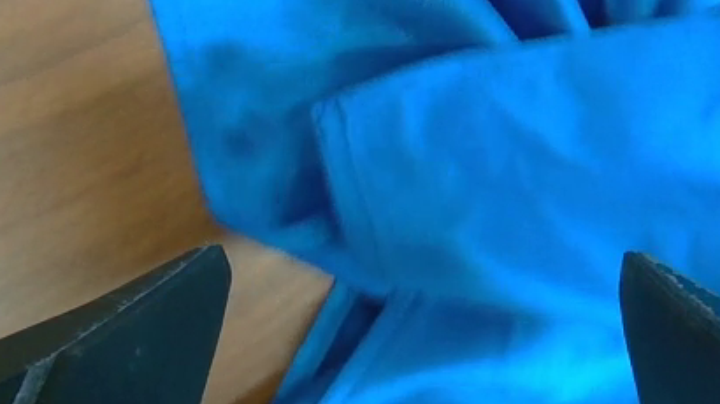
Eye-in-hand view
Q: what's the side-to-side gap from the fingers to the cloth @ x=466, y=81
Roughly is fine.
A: 11 millimetres to the right
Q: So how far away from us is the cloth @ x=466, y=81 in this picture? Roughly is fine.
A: 204 millimetres
